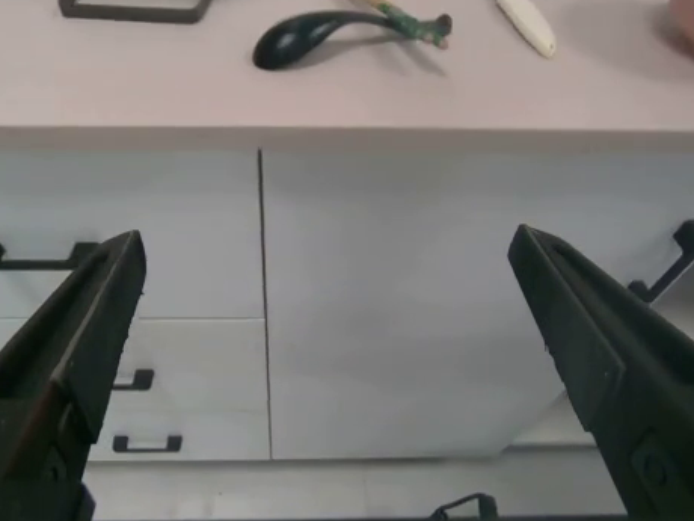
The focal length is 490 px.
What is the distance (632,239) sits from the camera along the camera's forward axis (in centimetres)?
45.7

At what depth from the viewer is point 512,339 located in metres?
0.577

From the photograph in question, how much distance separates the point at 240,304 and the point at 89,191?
182 millimetres

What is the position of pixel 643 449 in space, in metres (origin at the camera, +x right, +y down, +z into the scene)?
(0.048, 0.031, 0.085)

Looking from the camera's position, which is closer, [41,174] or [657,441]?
[657,441]

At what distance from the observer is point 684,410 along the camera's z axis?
78 mm

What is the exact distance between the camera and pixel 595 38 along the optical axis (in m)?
0.438

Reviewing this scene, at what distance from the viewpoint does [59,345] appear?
84mm

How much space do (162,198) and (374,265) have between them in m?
0.191

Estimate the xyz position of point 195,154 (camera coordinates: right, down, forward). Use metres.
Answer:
(-0.104, -0.072, 0.329)

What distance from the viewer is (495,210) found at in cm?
40.7

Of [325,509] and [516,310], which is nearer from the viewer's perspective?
[516,310]

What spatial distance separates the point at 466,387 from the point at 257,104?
1.606 ft

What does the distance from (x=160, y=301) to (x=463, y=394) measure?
1.431 feet

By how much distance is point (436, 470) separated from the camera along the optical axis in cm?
93.5

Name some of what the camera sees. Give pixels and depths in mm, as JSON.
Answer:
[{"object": "spoon", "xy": [326, 35], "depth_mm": 356}]

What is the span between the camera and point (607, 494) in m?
0.949

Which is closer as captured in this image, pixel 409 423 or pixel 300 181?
pixel 300 181
